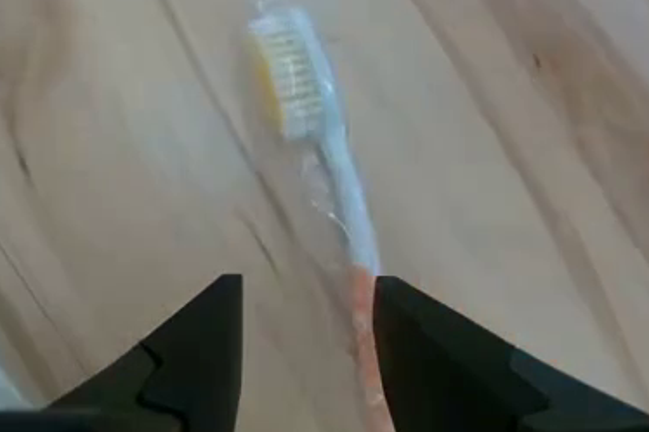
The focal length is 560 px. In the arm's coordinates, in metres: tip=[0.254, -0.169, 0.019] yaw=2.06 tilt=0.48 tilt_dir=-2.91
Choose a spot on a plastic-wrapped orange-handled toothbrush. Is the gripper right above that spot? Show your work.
Plastic-wrapped orange-handled toothbrush: at (327, 184)
Going straight down, the gripper lands at: (281, 288)
Error right in the image ≈ 0.012 m
Error up in the image ≈ 0.027 m
Image right, in the arm's axes = (cos(yaw), sin(yaw)) = (cos(2.06), sin(2.06)) = (-0.470, 0.883)
Image up, in the arm's axes = (-sin(yaw), cos(yaw)) = (-0.883, -0.470)
Move = error right × image right + error up × image up = 0.012 × (-0.470, 0.883) + 0.027 × (-0.883, -0.470) = (-0.029, -0.002) m
Goal = tip + move = (0.254, -0.169) + (-0.029, -0.002) = (0.225, -0.171) m
Distance to move = √((-0.029)² + (-0.002)²) = 0.029 m
Lined up (within 0.02 m)? 0.029 ≥ 0.02, so no
